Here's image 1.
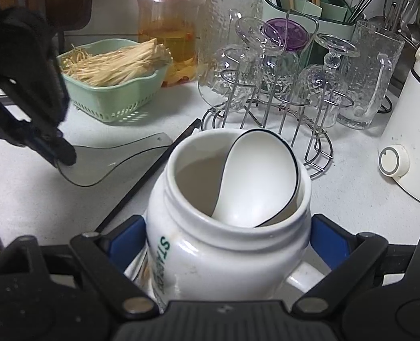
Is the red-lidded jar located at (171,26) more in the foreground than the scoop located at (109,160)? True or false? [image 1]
false
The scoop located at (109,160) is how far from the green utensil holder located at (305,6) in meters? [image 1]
0.367 metres
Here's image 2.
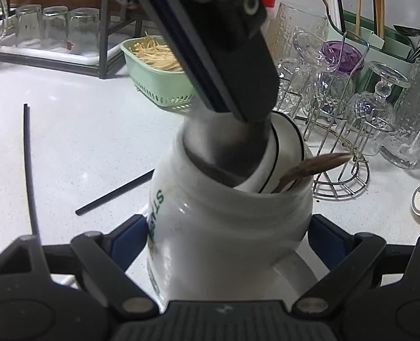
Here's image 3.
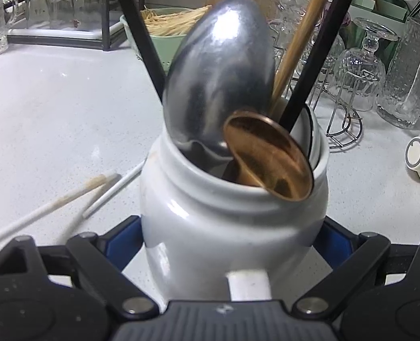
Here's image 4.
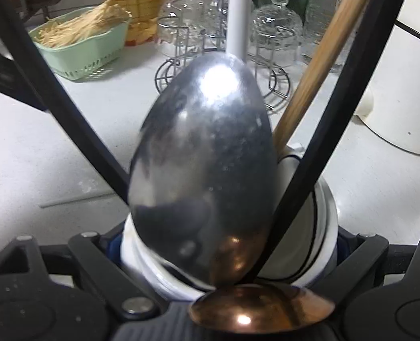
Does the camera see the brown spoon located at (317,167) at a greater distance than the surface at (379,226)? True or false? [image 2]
false
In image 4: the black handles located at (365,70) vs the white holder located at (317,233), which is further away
the white holder
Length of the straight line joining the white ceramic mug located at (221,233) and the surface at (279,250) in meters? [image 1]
0.025 metres
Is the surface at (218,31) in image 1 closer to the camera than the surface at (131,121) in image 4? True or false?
false
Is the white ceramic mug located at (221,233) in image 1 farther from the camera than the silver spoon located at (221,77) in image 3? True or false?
true
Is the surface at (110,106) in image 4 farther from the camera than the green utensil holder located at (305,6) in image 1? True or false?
false
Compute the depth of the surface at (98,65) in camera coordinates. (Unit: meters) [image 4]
0.362 metres
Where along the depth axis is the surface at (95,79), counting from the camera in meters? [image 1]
0.330 metres
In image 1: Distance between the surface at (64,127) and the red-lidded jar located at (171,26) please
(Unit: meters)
0.203 metres
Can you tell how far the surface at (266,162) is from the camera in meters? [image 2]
0.106 metres
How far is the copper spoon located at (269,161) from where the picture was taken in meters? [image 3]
0.080 metres
